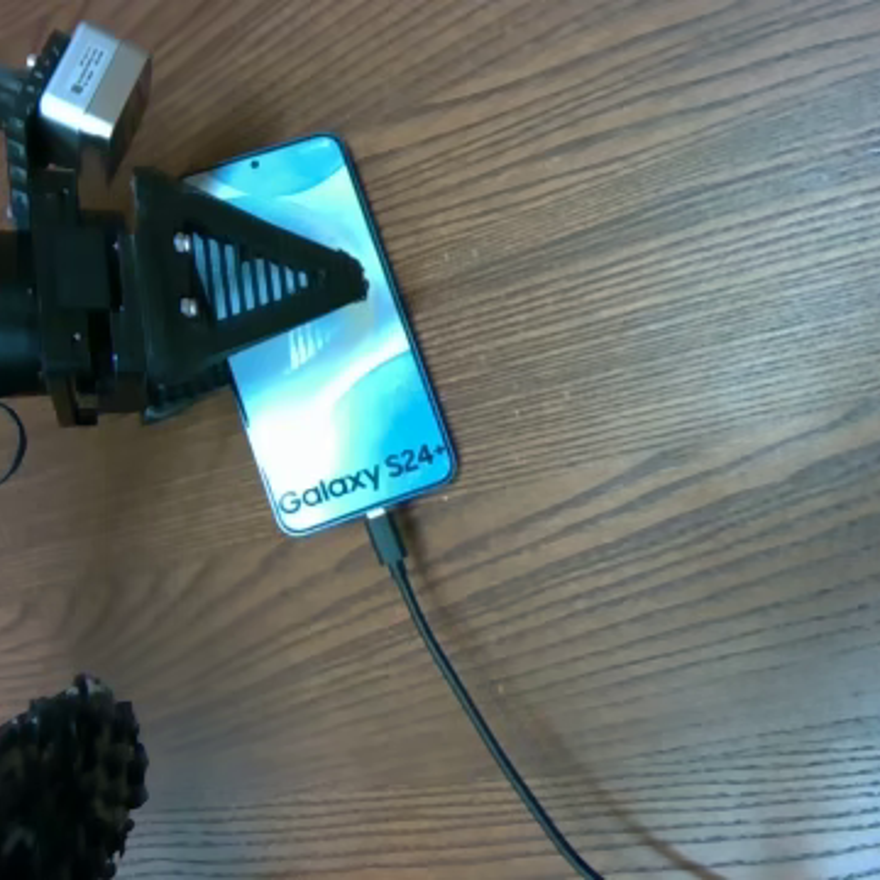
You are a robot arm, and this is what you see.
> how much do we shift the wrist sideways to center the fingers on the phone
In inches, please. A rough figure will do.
3 in to the left
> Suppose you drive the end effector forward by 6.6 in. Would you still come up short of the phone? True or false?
True
